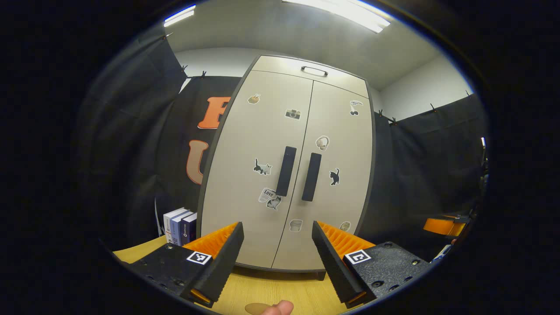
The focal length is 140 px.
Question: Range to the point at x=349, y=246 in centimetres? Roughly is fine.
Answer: The distance between the lens and the point at x=349, y=246 is 8 centimetres.

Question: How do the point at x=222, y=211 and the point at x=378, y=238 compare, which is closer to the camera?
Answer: Looking at the point at x=222, y=211 and the point at x=378, y=238, what sits nearer the lens is the point at x=222, y=211.

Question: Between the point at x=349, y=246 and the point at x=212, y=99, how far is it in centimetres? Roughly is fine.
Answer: The distance from the point at x=212, y=99 to the point at x=349, y=246 is 108 centimetres.

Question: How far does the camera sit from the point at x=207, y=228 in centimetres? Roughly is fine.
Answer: The range from the camera to the point at x=207, y=228 is 35 centimetres.

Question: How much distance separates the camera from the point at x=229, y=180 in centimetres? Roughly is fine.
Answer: The point at x=229, y=180 is at a depth of 36 centimetres.

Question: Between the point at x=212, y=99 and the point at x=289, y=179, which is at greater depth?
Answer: As for the point at x=212, y=99 and the point at x=289, y=179, the farther away is the point at x=212, y=99.

